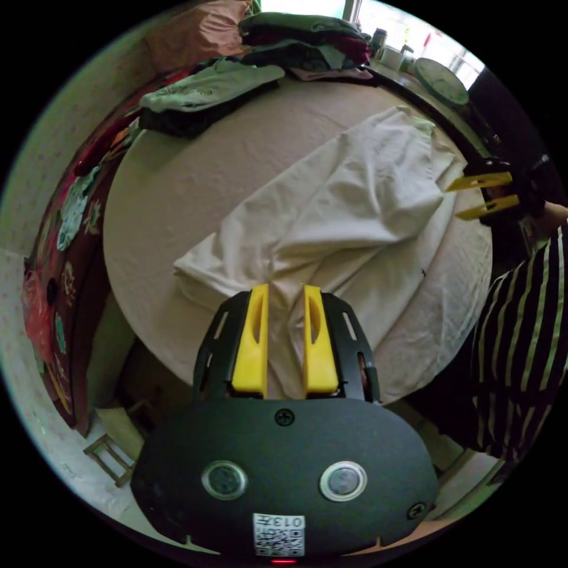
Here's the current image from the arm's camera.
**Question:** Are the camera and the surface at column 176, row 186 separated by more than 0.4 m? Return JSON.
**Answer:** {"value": false}

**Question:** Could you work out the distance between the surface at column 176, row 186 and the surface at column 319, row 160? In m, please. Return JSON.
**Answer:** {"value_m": 0.215}

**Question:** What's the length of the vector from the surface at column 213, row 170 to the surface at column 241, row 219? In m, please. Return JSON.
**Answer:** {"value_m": 0.101}

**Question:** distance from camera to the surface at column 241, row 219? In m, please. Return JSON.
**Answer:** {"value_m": 0.183}

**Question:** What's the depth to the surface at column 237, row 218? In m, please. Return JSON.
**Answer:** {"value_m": 0.182}

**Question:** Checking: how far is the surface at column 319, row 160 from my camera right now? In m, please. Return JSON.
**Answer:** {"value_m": 0.193}

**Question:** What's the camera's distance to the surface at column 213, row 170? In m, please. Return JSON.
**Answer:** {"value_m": 0.189}

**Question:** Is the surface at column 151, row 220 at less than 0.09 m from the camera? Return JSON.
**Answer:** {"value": false}

